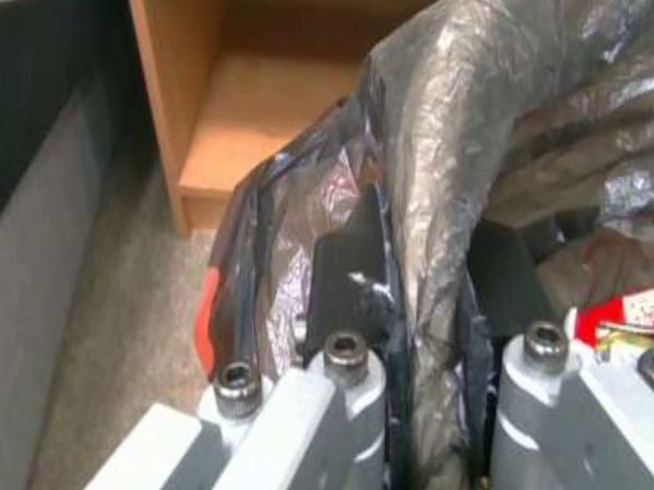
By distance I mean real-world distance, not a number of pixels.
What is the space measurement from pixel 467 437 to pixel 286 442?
0.146ft

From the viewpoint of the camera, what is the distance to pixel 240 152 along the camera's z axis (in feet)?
2.021

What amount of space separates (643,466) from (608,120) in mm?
148

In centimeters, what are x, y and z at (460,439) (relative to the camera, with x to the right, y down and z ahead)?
(2.7, 2.9, 10.6)

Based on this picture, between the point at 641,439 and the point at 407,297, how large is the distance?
0.156ft

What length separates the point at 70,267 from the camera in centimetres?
55.5

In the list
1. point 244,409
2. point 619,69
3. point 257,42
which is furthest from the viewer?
point 257,42

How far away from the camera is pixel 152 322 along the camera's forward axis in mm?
580

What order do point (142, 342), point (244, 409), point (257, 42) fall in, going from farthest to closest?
1. point (257, 42)
2. point (142, 342)
3. point (244, 409)

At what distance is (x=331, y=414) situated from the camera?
0.087 meters

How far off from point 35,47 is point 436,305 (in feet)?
1.407

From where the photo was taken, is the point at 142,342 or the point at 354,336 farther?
the point at 142,342

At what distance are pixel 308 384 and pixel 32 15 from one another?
42.9 cm

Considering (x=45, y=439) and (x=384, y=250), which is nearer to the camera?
(x=384, y=250)

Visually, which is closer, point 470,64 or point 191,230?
point 470,64

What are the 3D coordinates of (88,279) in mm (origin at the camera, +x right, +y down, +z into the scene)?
(-269, 29, 601)

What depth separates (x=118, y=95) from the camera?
664 mm

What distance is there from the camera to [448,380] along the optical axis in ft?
0.349

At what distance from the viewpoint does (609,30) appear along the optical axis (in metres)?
0.165

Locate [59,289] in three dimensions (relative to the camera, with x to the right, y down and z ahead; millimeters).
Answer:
(-268, 33, 532)

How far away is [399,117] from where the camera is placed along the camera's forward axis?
0.444ft

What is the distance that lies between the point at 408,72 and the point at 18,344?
17.11 inches

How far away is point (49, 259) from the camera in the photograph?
19.90 inches
